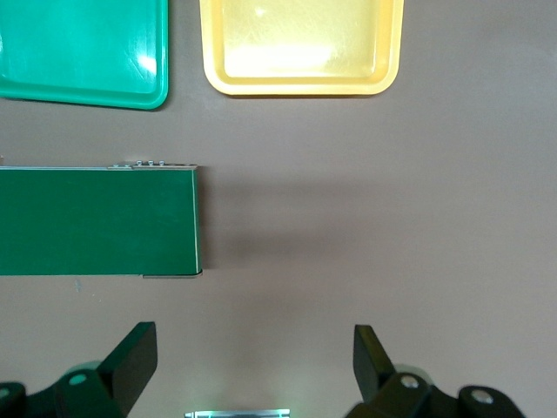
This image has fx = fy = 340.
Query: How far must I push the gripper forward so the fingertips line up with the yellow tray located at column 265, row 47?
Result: 0.335 metres.
